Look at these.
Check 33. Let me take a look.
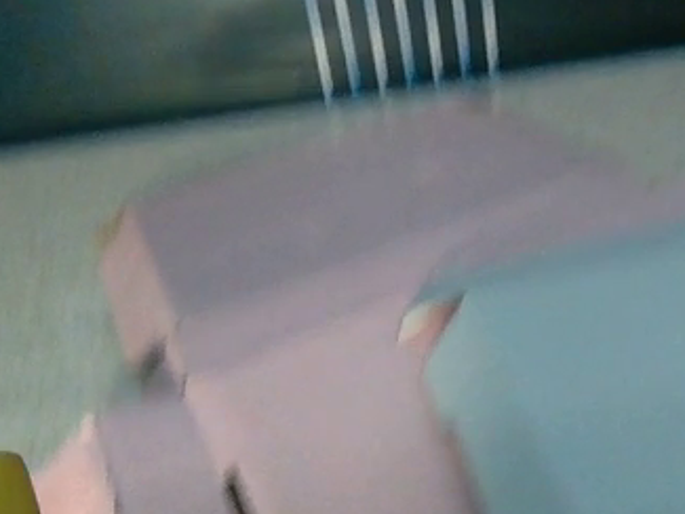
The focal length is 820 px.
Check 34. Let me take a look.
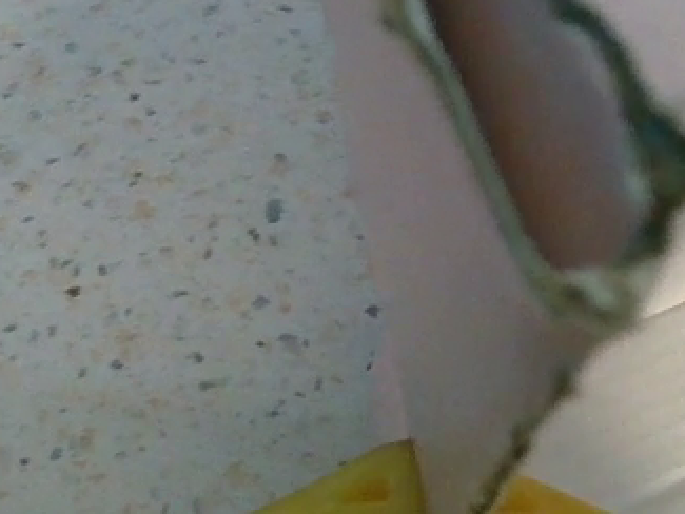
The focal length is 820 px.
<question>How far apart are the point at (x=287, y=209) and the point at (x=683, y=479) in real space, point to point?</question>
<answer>approx. 0.095m</answer>
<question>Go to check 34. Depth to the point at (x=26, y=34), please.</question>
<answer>approx. 0.188m</answer>
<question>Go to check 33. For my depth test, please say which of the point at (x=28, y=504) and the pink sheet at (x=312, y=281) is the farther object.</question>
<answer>the pink sheet at (x=312, y=281)</answer>
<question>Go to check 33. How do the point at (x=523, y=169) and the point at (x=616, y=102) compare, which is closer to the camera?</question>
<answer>the point at (x=523, y=169)</answer>
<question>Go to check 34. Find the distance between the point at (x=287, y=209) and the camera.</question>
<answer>approx. 0.171m</answer>
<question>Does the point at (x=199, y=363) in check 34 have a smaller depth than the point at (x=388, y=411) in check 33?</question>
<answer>yep</answer>
